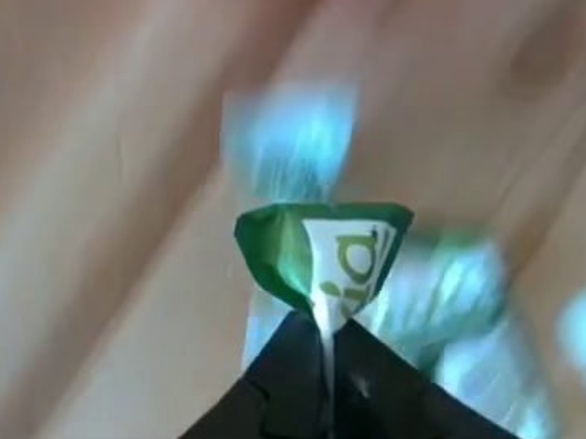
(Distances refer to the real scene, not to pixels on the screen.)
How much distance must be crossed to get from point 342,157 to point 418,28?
0.049 m

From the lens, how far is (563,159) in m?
0.175

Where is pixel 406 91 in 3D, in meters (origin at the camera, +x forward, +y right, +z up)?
(0.168, 0.035, 0.039)

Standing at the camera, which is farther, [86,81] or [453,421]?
[86,81]

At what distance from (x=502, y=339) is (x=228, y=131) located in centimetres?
10.8

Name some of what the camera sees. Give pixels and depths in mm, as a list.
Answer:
- packet (326, 261): 96 mm

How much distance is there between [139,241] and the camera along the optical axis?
160 mm

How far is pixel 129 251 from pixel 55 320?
0.031 m

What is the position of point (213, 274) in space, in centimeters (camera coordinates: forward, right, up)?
(16.3, -2.4, -1.7)

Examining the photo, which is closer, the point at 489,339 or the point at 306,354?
the point at 306,354

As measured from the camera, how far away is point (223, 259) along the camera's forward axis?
16.3 centimetres

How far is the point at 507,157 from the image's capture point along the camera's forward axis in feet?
0.567

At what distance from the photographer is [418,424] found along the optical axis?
63 mm

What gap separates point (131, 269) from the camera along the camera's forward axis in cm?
16.0

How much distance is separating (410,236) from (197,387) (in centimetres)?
8.2

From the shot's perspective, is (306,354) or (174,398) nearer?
(306,354)

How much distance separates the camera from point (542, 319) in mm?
177

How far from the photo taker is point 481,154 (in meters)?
0.172
